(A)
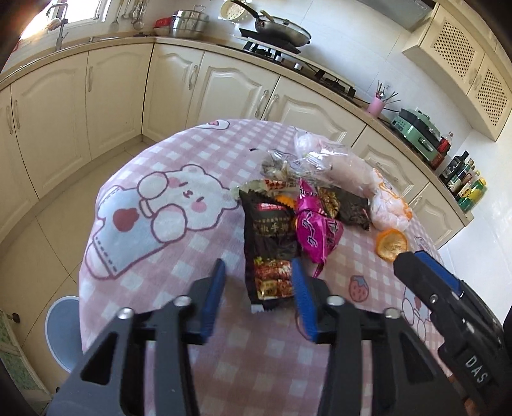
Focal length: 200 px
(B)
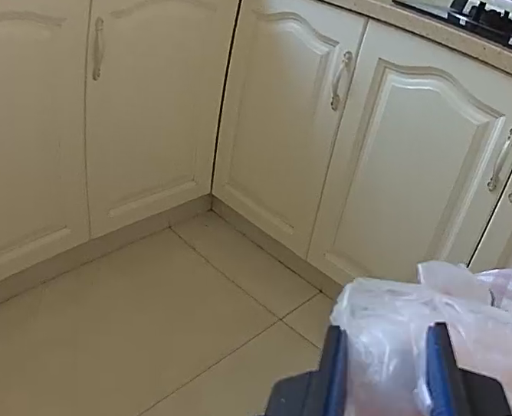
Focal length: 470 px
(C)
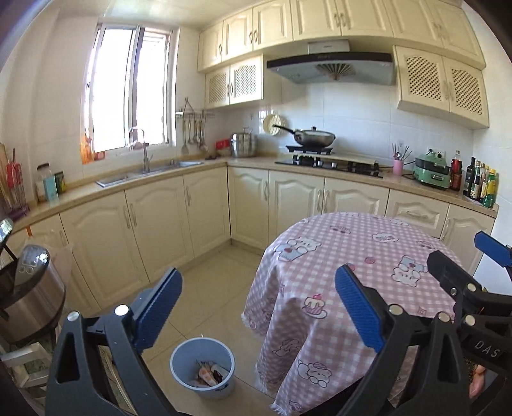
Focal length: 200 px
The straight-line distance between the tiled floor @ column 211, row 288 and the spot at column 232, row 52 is 2.006 m.
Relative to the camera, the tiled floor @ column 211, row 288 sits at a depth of 1.299 m.
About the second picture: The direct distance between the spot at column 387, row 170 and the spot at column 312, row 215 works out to 0.274 m.
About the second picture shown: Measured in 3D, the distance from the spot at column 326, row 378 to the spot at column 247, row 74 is 1.217 m.
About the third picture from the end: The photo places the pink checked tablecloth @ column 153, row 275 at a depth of 0.106 m.
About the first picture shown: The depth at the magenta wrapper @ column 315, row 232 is 0.132 m.
